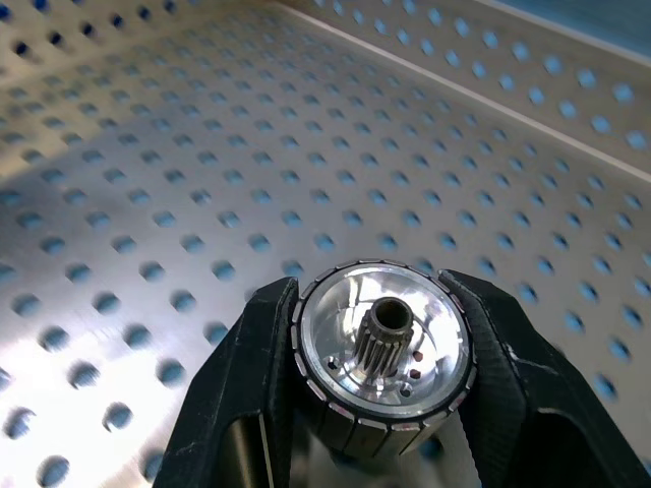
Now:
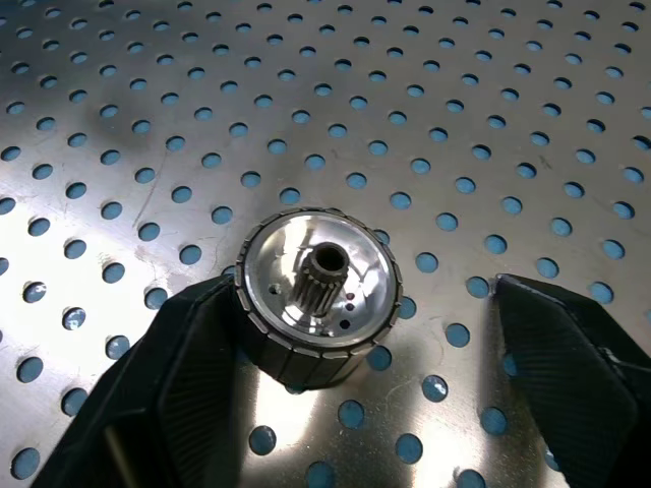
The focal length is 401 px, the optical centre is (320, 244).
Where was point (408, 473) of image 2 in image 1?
out of view
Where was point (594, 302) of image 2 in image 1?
on the gripper
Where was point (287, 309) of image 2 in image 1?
moved
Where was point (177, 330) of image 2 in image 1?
on the gripper
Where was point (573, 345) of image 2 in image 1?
on the gripper
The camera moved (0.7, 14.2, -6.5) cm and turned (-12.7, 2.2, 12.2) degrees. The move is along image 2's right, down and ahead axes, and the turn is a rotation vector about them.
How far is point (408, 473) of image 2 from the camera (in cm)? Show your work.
Match in image 1: out of view, so can't triangulate
Depth by eye ≈ 8.8 cm
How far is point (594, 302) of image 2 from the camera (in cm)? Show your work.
Match in image 1: it moves with the camera, so can't triangulate
Depth by eye ≈ 7.8 cm
